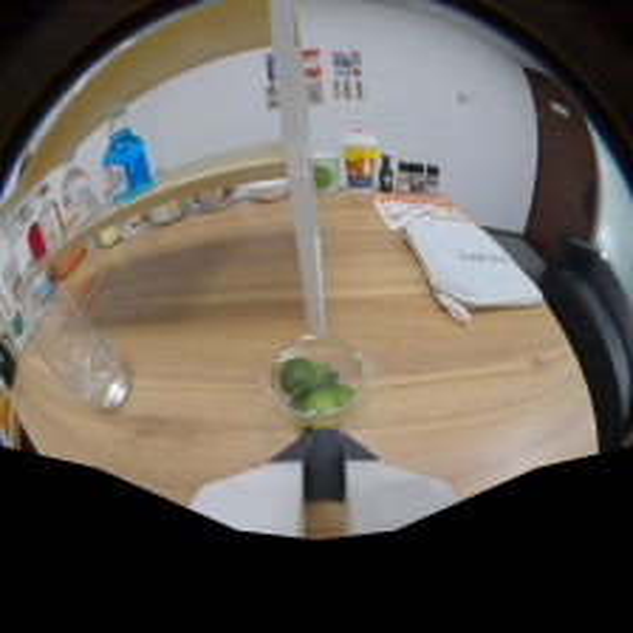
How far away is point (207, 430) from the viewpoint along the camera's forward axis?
17.2 cm

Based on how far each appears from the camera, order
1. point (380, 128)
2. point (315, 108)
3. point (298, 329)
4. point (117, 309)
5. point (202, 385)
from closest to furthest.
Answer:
point (202, 385) → point (298, 329) → point (117, 309) → point (315, 108) → point (380, 128)

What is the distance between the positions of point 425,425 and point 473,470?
59mm

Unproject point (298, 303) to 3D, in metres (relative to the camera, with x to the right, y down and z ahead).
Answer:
(-0.020, -0.016, 0.268)

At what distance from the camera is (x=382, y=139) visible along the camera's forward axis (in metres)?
1.468

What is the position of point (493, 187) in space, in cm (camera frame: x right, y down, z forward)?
(168.2, -124.6, 162.7)

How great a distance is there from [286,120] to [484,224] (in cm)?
264.0

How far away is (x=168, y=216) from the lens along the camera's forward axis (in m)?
0.502

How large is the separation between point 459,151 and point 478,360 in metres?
2.181

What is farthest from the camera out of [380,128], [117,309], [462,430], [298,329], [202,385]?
[380,128]

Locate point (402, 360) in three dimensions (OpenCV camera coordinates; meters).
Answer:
(0.076, 0.037, 0.208)

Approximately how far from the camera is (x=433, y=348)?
213 millimetres

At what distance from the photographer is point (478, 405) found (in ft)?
0.546

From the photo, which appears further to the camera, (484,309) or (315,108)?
(315,108)

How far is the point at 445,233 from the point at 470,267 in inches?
3.74

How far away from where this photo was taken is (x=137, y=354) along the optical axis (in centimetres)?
23.1

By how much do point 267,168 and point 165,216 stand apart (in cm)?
55.1

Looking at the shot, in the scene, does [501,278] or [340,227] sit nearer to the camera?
[501,278]

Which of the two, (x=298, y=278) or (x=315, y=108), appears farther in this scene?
(x=315, y=108)

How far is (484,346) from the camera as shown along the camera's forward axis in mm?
207

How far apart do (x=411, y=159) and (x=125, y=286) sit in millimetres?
2050

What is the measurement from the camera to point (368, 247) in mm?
344

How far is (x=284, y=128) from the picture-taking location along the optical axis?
0.323 ft
